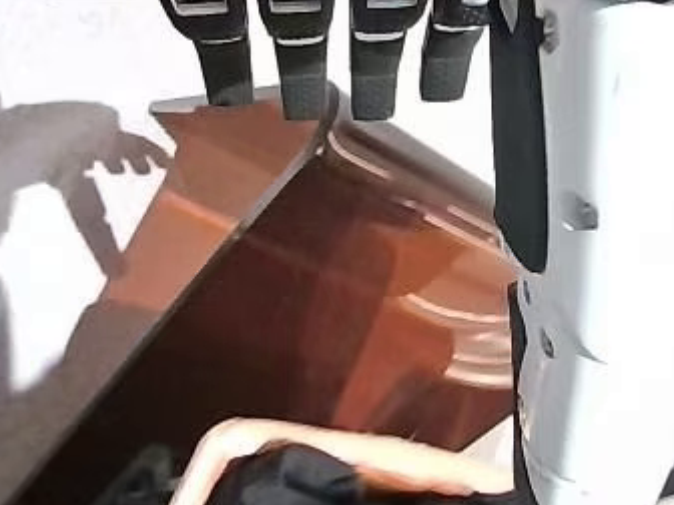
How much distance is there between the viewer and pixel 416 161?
0.315 meters

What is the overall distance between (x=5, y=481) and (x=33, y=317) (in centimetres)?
12.1

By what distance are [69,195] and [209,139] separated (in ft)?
0.418

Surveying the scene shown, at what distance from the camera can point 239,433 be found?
0.218 m

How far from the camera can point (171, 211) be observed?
1.901 ft

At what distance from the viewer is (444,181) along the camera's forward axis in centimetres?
32.6

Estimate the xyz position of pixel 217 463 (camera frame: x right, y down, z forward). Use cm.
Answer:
(-3.7, 6.5, 21.4)

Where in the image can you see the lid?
(281,291)

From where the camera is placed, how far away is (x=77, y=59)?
0.529 metres

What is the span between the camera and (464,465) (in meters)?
0.271

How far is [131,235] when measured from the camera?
0.563 meters

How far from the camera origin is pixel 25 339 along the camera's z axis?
52.2 cm

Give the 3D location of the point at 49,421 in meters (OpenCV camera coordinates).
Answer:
(-0.226, 0.130, 0.534)
